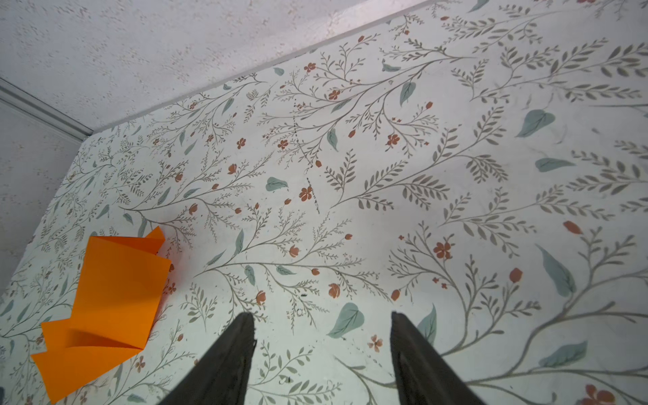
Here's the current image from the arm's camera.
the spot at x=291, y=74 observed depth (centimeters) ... 34.6
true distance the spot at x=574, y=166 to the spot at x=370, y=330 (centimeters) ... 19.7
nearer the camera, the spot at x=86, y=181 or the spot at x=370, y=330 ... spot at x=370, y=330
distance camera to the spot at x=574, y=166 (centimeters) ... 17.3
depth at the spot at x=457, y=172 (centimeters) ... 20.3
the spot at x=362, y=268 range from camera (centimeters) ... 20.1
